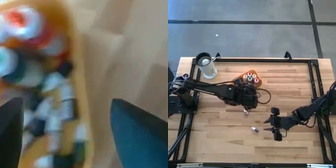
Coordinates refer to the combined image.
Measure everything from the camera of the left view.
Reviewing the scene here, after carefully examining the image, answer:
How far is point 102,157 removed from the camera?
29.3cm

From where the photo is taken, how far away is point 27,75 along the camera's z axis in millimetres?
270

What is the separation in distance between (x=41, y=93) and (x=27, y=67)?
2.25 inches

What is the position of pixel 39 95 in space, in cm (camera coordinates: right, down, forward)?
(-5.5, 1.4, 31.2)

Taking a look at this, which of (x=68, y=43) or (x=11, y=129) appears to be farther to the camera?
(x=68, y=43)

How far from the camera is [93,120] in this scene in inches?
11.91

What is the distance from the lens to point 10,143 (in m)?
0.079

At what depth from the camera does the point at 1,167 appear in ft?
0.235

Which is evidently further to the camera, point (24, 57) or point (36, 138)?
point (36, 138)

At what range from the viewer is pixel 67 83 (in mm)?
304

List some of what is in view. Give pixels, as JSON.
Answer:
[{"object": "tray", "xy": [81, 81]}]

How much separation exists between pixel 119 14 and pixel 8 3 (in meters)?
0.132

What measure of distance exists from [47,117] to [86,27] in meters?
0.120

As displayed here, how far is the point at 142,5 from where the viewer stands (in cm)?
30.4

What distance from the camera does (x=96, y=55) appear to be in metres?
0.312

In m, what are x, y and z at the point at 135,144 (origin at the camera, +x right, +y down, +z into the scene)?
(0.016, 0.020, 0.088)

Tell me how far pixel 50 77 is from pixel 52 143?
7.8 cm

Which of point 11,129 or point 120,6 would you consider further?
point 120,6
